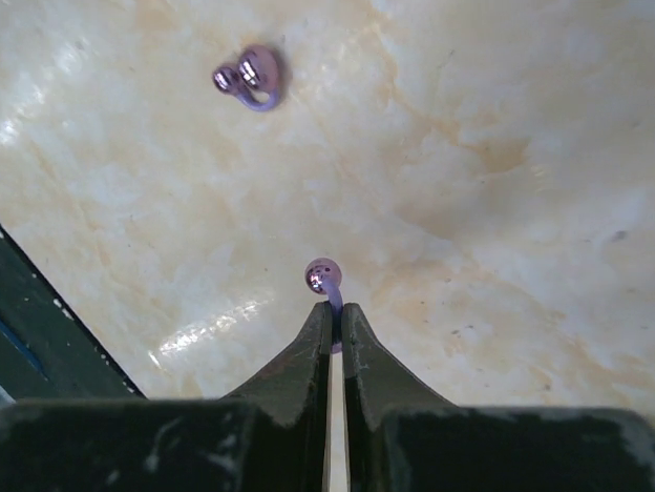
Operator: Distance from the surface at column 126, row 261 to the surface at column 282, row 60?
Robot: roughly 15.2 centimetres
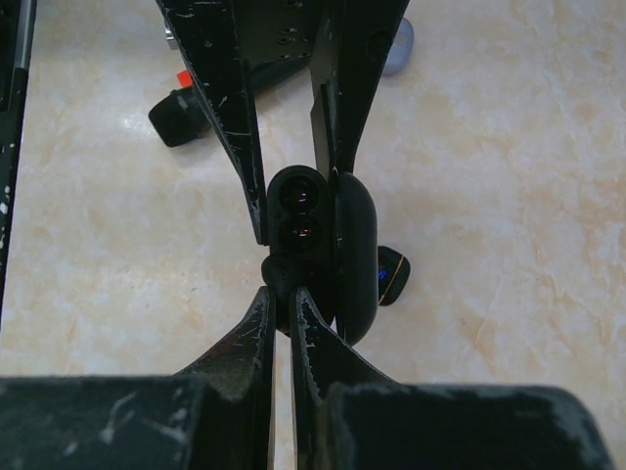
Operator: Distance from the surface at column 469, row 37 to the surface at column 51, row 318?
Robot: roughly 51.5 centimetres
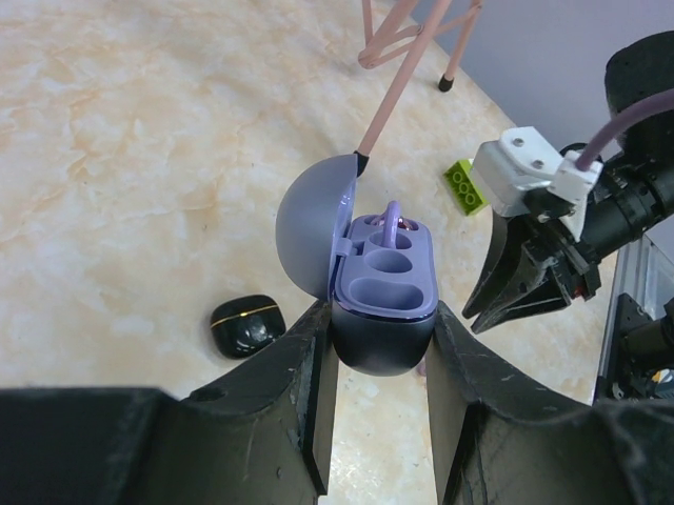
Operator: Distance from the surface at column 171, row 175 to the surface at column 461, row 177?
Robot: roughly 33.7 centimetres
